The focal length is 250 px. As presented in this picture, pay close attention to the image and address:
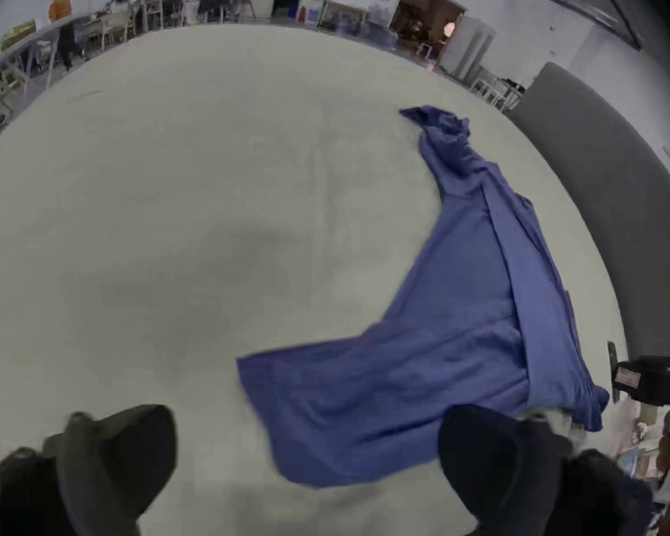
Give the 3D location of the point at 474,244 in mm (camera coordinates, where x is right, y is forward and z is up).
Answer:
(157, 250, 28)

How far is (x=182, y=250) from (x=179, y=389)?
96 millimetres

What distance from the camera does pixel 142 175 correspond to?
0.574 feet

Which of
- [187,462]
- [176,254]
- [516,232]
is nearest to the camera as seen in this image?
[187,462]

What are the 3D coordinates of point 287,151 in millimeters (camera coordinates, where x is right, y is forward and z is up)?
(-47, 237, 123)

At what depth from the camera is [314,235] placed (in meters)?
0.192

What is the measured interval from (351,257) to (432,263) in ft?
0.263

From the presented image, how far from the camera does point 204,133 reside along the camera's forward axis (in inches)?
8.78

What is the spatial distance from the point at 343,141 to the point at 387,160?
0.058 metres

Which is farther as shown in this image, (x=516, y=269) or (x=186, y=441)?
(x=516, y=269)

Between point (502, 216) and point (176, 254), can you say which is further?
point (502, 216)

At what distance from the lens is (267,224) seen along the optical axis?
185 millimetres

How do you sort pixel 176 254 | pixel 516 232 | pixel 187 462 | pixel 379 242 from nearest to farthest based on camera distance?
pixel 187 462
pixel 176 254
pixel 379 242
pixel 516 232

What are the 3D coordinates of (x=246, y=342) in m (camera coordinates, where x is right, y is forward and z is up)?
(-0.053, 0.138, -0.045)

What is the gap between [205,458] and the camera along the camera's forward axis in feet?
0.327

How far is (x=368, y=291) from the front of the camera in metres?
0.181

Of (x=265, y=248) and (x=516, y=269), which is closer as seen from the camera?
(x=265, y=248)

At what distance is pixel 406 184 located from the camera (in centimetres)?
26.6

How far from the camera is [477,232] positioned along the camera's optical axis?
0.863 feet

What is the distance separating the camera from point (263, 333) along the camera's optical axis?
0.473 feet

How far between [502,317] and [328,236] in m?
0.192

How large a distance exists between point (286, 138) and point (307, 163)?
0.159 feet

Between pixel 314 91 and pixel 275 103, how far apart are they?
9.2 cm
